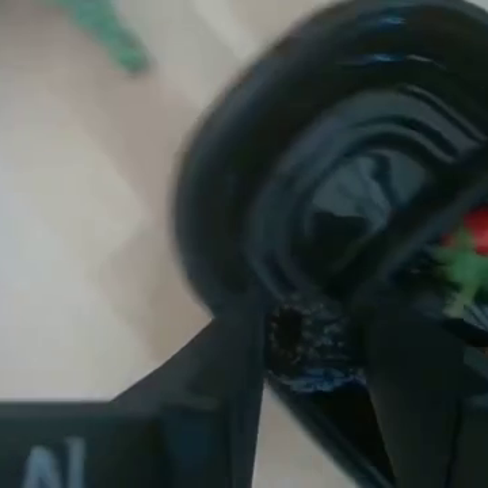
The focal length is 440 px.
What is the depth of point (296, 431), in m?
0.21
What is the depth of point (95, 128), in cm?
21.9
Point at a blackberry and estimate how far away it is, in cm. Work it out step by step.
Location: (312, 351)
Endpoints: (299, 294), (319, 390)
Span in pixels = √((319 - 299)² + (390 - 294)²) = 98 px
Real span ≈ 2.2 cm
Depth = focal length · real span / span in pixels = 440 · 2.2 / 98 = 9.9 cm
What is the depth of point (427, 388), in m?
0.07
